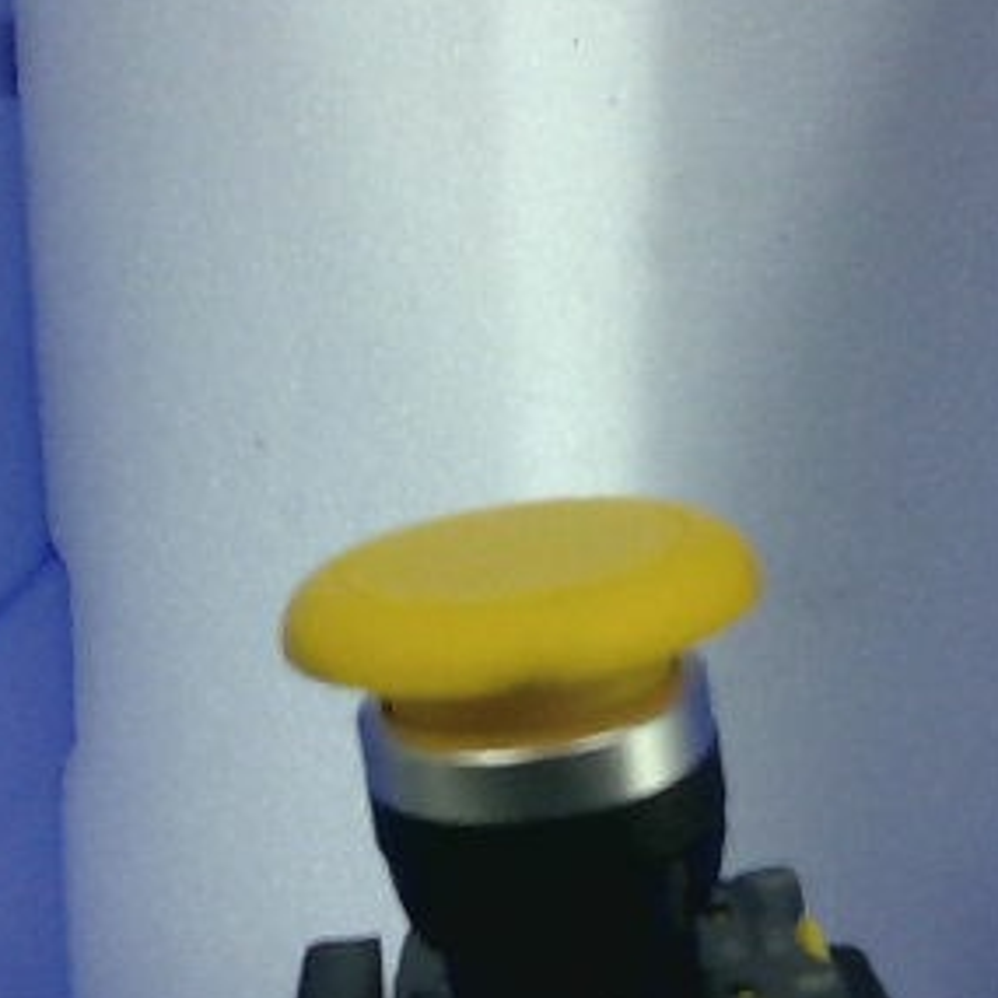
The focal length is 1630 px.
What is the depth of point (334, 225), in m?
0.252
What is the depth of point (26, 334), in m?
0.251
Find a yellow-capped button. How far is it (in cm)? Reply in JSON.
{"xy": [502, 618], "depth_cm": 13.1}
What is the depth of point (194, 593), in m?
0.263
